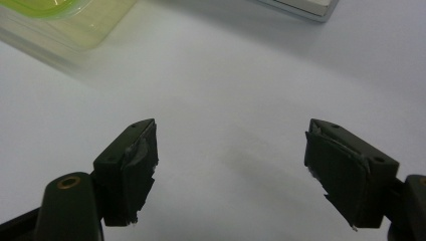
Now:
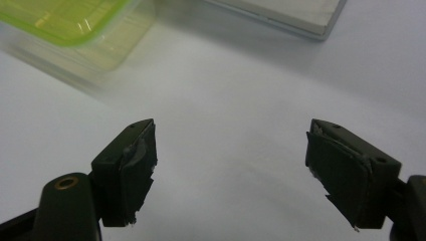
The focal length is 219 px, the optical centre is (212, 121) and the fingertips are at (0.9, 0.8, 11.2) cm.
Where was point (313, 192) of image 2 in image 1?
[311, 188]
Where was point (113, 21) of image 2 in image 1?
out of view
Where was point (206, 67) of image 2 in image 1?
[198, 49]
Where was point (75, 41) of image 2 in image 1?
[47, 12]
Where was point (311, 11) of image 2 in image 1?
out of view
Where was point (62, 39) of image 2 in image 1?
[31, 9]
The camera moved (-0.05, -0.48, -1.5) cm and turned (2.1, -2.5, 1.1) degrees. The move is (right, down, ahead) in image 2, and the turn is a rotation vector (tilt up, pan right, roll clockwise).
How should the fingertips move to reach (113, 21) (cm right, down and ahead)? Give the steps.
In image 1: out of view, so can't triangulate
Depth by eye ≈ 16.9 cm
Right of the camera = (x − centre x) × depth ÷ focal length = (113 − 212) × 16.9 ÷ 219 = -7.6 cm
Down from the camera = (y − centre y) × depth ÷ focal length = (21 − 121) × 16.9 ÷ 219 = -7.7 cm
From the fingertips = (right, down, depth) − fingertips = (-7.6, -7.7, 16.9) − (0.9, 0.8, 11.2) = (-8.5, -8.5, 5.7) cm
Is that point where the fingertips would close? no
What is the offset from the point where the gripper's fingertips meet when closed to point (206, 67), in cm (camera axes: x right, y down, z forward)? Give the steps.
In image 1: (198, 49)
Lens distortion: small
Corrected for the turn = (198, 49) rotated by (-2.1, 2.5, -1.1) degrees = (206, 58)
Shift in y = 58 − 67 = -9 px, too small to triangulate
Depth by eye ≈ 19.5 cm
Right of the camera = (x − centre x) × depth ÷ focal length = (206 − 212) × 19.5 ÷ 219 = -0.5 cm
Down from the camera = (y − centre y) × depth ÷ focal length = (67 − 121) × 19.5 ÷ 219 = -4.8 cm
From the fingertips = (right, down, depth) − fingertips = (-0.5, -4.8, 19.5) − (0.9, 0.8, 11.2) = (-1.4, -5.6, 8.3) cm
Is that point where the fingertips would close? no
